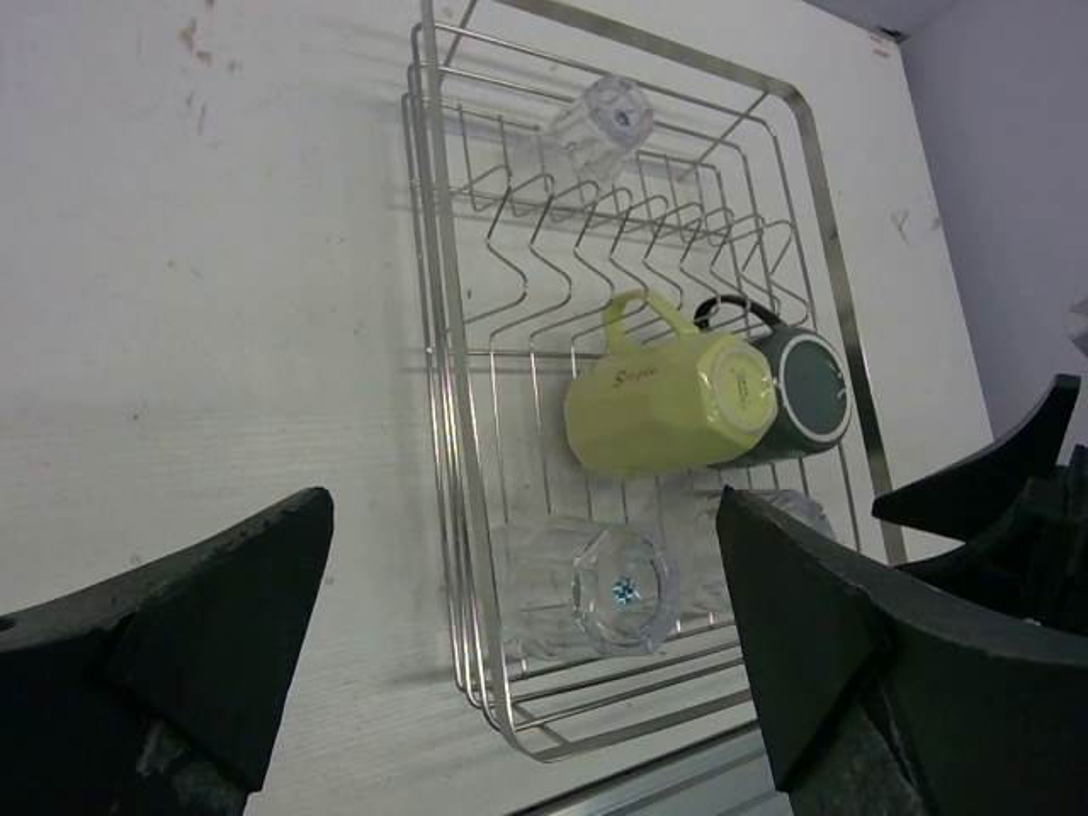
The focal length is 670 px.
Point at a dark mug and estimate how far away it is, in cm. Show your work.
Pixel: (806, 366)
Edge pixels: (765, 307), (785, 457)
Size in pixels = sqrt((785 - 765)^2 + (457 - 307)^2) = 151 px
True size: about 10.2 cm
Depth = focal length * true size / size in pixels = 670 * 10.2 / 151 = 45.3 cm
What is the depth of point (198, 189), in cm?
36.6
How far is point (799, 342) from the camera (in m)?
0.422
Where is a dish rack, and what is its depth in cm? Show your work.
Pixel: (527, 247)
Edge pixels: (428, 386), (859, 345)
Size in pixels = sqrt((859 - 428)^2 + (386 - 345)^2) = 433 px
True size: about 30.6 cm
Depth = focal length * true size / size in pixels = 670 * 30.6 / 433 = 47.3 cm
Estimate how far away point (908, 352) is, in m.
0.705
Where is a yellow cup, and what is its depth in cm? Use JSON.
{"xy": [670, 407], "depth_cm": 35.3}
